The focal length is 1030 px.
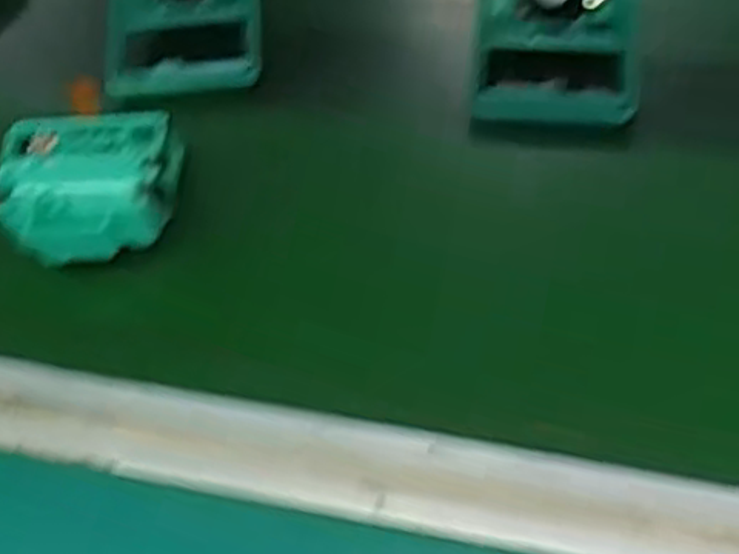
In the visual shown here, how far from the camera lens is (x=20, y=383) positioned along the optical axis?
43.0cm

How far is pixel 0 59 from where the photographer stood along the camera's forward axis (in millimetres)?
598

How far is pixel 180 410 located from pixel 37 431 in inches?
2.43

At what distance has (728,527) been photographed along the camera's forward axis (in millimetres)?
376

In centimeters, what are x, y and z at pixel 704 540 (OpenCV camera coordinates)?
(11.8, 9.3, 37.3)

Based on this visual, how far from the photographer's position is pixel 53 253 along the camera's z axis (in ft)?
1.458

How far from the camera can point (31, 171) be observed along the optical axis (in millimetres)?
453

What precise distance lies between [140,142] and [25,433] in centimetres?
13.7

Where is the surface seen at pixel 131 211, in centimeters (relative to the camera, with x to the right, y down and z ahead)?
(-10.2, -2.8, 43.5)

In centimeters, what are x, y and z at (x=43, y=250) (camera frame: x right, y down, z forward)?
(-14.3, -1.2, 44.2)

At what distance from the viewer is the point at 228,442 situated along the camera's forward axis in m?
0.410

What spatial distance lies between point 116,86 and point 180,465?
0.212 metres

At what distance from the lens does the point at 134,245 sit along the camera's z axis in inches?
17.98

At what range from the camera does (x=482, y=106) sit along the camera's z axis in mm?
507

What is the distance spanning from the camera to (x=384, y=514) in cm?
38.6
